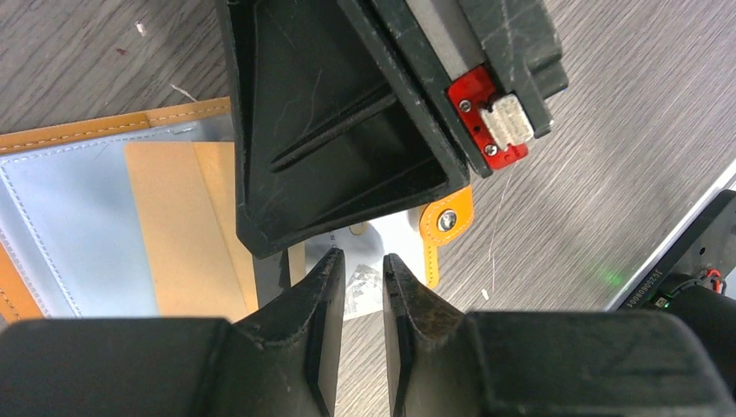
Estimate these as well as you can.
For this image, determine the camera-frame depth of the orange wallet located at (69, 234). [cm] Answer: 11.7
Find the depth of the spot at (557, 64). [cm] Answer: 6.3
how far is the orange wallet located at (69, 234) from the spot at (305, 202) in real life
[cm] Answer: 7.8
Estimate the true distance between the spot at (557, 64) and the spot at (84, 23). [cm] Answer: 12.6
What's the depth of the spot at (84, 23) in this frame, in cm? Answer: 10.8
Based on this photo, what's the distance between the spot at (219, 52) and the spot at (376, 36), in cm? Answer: 8.0
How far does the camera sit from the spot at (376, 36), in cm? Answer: 6.5
